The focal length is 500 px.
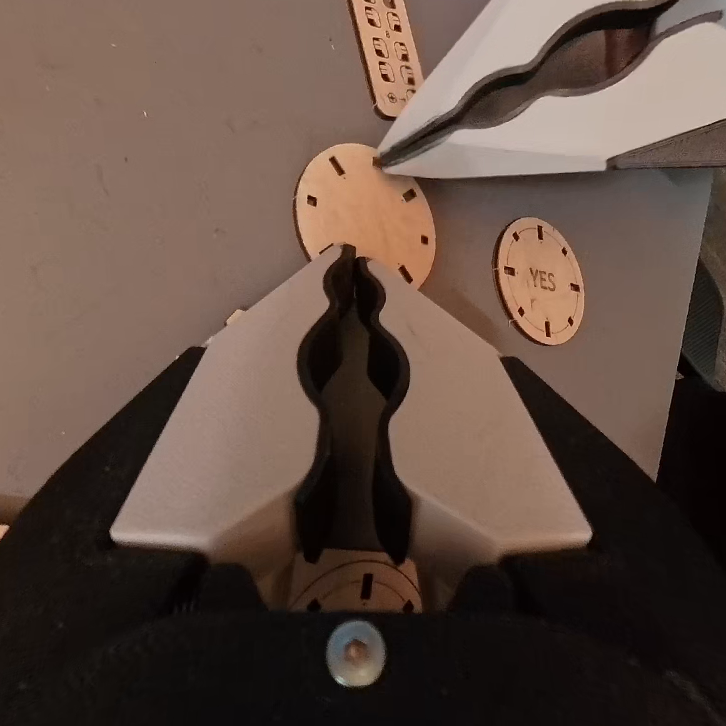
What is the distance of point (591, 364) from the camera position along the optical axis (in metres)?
0.215

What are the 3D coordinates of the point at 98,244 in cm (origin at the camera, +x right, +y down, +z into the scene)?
(-6.2, -2.9, 11.6)

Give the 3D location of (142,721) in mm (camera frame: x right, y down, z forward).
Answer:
(-20, 32, 49)

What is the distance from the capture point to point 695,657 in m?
0.057

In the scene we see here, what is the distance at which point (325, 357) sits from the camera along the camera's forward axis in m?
0.103

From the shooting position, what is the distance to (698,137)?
0.410 ft

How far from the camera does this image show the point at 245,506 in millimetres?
70

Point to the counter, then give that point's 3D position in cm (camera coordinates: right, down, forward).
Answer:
(89, 35), at (-6.8, -8.3, 11.8)

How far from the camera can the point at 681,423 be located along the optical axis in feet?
0.820

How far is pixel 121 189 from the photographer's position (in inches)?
4.70

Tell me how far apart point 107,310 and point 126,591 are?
0.074m

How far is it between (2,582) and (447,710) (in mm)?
52

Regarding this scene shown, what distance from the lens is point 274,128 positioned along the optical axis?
14.3 cm
